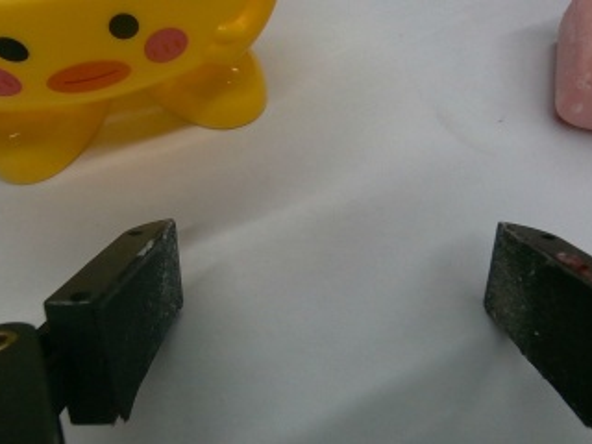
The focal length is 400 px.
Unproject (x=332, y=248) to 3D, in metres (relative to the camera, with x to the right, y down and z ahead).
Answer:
(0.010, 0.007, 0.108)

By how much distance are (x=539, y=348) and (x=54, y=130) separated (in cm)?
13.1

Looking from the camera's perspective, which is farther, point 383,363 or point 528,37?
point 528,37

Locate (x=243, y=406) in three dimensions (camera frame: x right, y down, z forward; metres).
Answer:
(-0.012, 0.041, 0.089)

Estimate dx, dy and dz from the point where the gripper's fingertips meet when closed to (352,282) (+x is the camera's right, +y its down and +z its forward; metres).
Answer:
(0.005, 0.008, -0.010)

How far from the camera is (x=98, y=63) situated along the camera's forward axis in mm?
84

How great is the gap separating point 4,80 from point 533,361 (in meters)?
0.12

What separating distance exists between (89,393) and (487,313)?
0.09 meters

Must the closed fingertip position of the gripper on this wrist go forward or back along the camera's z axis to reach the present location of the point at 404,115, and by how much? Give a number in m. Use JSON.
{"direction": "forward", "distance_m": 0.018}

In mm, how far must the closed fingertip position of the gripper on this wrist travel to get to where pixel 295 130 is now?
41

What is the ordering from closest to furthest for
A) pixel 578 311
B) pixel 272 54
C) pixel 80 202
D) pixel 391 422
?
pixel 578 311 → pixel 391 422 → pixel 80 202 → pixel 272 54

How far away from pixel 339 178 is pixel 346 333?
4.6cm

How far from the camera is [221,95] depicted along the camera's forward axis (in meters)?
0.12

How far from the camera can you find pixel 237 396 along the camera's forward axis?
9.0 cm

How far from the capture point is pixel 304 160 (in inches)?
4.82

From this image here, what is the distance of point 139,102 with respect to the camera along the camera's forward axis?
13.3 cm

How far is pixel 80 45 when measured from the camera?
0.08 meters

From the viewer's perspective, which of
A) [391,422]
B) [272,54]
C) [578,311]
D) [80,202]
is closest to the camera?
[578,311]

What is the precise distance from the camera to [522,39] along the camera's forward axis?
150 mm

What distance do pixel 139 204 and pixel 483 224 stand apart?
0.318ft

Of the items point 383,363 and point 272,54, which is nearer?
point 383,363

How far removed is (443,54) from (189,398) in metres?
0.14

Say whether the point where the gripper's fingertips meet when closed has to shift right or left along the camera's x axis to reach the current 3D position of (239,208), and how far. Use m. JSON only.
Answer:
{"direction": "left", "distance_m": 0.025}

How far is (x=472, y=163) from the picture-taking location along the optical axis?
122 millimetres

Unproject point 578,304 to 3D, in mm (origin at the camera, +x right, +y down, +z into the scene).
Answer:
(46, 13, 65)

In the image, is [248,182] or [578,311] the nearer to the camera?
[578,311]

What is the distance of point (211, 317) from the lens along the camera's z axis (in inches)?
3.89
